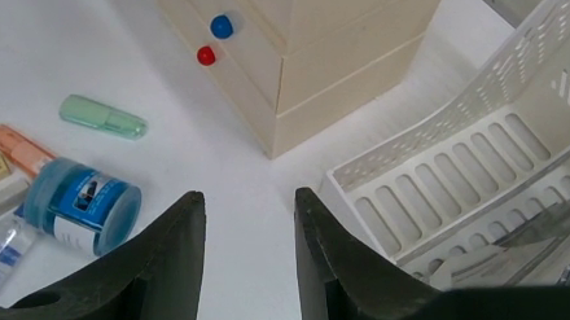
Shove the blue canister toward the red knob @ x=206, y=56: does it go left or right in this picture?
Right.
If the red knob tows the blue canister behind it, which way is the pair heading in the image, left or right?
Right.
